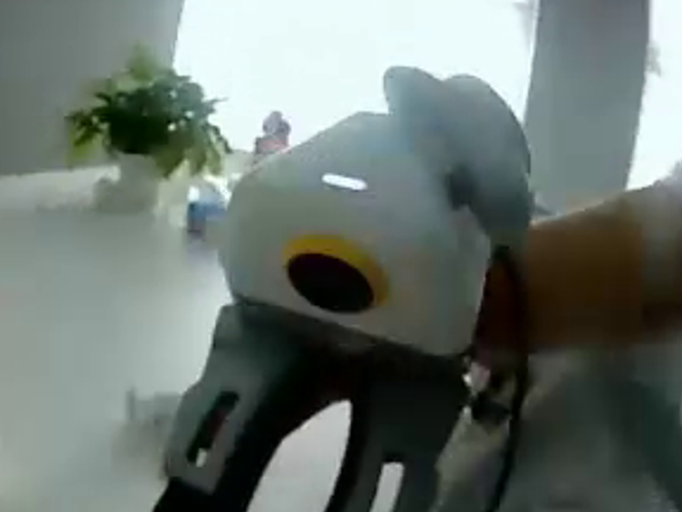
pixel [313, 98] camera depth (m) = 2.3
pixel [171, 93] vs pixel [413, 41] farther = pixel [413, 41]
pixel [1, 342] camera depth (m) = 0.4
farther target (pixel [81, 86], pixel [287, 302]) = pixel [81, 86]
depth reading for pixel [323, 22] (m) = 2.2
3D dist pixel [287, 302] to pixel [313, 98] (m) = 2.3
